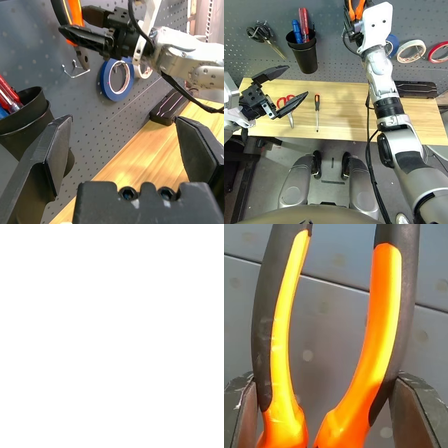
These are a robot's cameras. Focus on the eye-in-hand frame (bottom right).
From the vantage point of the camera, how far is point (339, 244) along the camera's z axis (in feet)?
0.505

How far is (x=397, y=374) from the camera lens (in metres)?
0.122

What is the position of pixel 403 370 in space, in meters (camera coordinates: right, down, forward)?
(0.032, 0.016, 0.148)

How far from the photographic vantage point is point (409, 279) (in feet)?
0.381

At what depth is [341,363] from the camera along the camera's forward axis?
15.4cm

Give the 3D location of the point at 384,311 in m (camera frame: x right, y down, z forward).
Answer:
(0.017, -0.009, 0.116)

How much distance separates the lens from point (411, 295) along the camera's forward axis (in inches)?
4.63

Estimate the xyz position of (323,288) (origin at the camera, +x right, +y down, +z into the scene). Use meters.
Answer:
(-0.006, -0.023, 0.155)

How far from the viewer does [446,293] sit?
14.5 cm

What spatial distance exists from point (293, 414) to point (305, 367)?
0.047m

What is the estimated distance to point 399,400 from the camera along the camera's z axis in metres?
0.118

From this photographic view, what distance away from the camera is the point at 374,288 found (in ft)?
0.390

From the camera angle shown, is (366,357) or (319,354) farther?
(319,354)

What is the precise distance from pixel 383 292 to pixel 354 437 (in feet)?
0.182

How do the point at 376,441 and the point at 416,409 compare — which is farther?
the point at 376,441

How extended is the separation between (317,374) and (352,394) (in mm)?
42

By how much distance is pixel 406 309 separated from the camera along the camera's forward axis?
116 millimetres

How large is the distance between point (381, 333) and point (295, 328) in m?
0.057

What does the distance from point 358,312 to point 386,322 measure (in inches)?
1.51

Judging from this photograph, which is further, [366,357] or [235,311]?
[235,311]

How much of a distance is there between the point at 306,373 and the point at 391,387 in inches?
2.05
